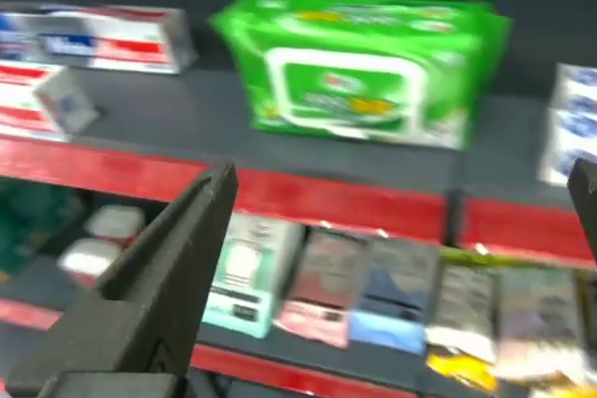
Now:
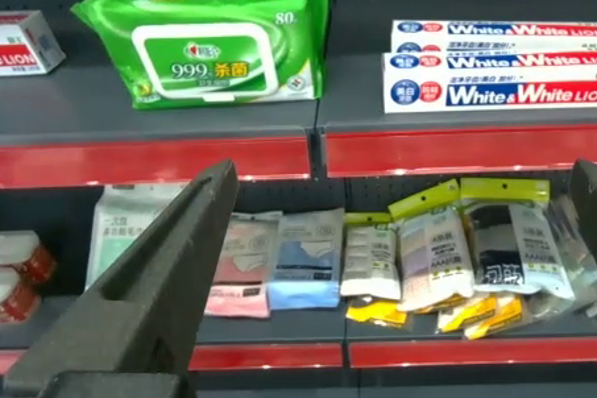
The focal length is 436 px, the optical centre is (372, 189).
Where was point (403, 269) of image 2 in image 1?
[501, 328]
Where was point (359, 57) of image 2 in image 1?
[511, 100]
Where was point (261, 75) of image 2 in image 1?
[403, 118]
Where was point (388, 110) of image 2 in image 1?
[543, 178]
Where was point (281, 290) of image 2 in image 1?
[364, 322]
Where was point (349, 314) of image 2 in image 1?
[431, 363]
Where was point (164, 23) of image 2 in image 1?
[305, 47]
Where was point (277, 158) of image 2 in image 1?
[404, 216]
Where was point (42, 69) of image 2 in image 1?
[174, 69]
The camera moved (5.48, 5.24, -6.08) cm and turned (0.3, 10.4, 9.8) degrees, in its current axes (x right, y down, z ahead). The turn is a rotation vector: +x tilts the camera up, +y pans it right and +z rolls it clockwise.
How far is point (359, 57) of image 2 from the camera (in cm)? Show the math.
In image 1: (511, 100)
Lens distortion: small
With the camera's turn undone = (511, 100) rotated by (-0.3, -10.4, -9.8) degrees = (412, 91)
Disparity in x = 412 - 359 = 53 px
Pixels from centre = 412 - 372 = 40 px
Depth = (focal length * move right - pixels from centre * move ahead) / disparity = (436 * 5.48 - 40 * (-6.08)) / 53 = (2389.28 - (-243.2)) / 53 = 2632.48 / 53 = 49.7 cm
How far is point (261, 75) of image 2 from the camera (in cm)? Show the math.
In image 1: (403, 118)
Lens distortion: small
With the camera's turn undone = (403, 118) rotated by (-0.3, -10.4, -9.8) degrees = (312, 122)
Disparity in x = 312 - 261 = 51 px
Pixels from centre = 312 - 372 = -60 px
Depth = (focal length * move right - pixels from centre * move ahead) / disparity = (436 * 5.48 - (-60) * (-6.08)) / 51 = (2389.28 - 364.8) / 51 = 2024.48 / 51 = 39.7 cm
